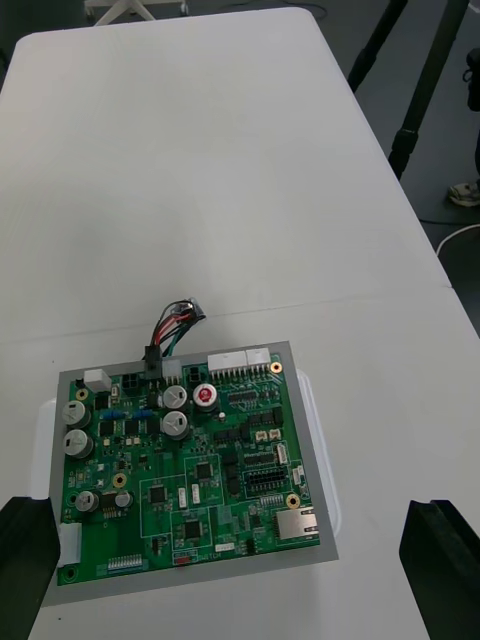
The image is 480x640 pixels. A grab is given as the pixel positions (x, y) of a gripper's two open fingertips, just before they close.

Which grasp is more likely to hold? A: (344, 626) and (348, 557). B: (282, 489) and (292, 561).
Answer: B

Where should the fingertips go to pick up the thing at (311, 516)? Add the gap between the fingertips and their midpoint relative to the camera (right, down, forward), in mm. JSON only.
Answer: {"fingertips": [[289, 492], [302, 556]], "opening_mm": 39, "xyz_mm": [41, 135, 261]}

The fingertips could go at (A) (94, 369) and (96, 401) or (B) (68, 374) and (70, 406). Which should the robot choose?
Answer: A

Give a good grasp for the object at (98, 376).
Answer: [[99, 365], [102, 402]]

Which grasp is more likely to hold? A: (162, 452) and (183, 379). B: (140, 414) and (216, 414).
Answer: A

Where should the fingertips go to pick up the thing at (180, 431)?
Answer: [[175, 378], [181, 454]]

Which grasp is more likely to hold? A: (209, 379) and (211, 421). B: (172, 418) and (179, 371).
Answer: A

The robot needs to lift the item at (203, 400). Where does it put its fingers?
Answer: [[205, 424], [208, 377]]

